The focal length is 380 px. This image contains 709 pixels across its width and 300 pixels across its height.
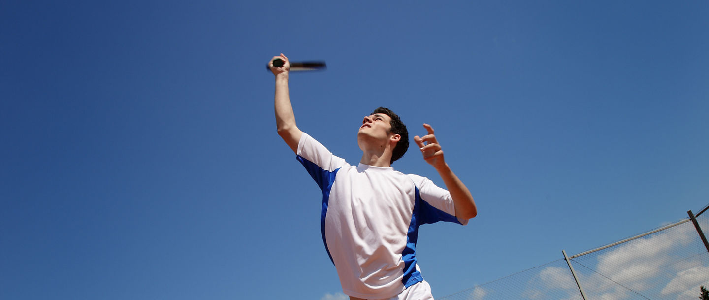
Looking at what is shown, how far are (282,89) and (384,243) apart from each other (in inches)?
40.9

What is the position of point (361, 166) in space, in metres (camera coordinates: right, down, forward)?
(0.04, 0.09, 2.14)

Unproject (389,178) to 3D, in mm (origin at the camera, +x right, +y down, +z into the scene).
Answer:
(189, 150, 2021)

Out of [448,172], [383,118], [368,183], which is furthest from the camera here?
[383,118]

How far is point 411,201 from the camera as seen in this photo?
1967 millimetres

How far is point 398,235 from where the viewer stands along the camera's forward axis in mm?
1791

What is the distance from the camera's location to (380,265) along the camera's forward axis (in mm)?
1678

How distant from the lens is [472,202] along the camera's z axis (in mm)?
1742

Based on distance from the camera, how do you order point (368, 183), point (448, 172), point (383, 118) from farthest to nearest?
point (383, 118), point (368, 183), point (448, 172)

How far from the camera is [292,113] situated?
6.87 ft

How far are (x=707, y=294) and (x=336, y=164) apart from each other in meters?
15.1

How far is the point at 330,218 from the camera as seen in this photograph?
1.82m

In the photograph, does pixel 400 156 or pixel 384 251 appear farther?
pixel 400 156

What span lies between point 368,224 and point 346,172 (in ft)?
1.20

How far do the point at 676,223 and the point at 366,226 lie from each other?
23.8 ft

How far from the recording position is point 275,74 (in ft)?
7.35

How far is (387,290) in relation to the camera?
5.38 ft

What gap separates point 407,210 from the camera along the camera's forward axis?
1913mm

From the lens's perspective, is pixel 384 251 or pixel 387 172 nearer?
pixel 384 251

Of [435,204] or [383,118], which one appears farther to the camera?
[383,118]

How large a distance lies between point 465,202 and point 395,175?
453 mm

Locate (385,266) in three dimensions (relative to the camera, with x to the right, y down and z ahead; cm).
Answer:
(14, 52, 167)

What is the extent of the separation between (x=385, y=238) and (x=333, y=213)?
0.28 metres
